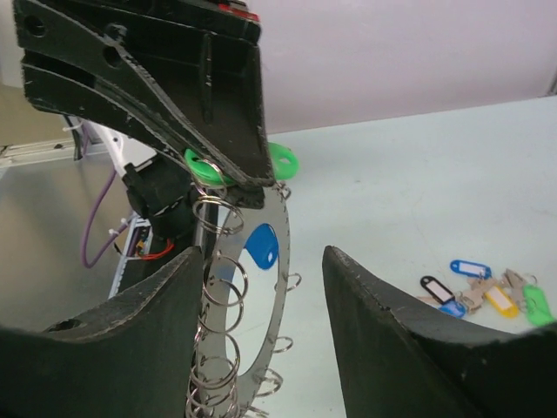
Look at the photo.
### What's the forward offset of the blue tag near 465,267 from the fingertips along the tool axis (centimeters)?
Approximately 17.2cm.

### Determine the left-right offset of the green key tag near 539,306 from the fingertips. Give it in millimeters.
326mm right.

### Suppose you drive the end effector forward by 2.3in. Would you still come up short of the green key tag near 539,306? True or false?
True.

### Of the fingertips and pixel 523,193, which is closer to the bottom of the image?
The fingertips.

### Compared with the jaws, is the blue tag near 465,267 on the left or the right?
Right.

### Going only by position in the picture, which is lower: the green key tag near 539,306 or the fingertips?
The green key tag near 539,306.

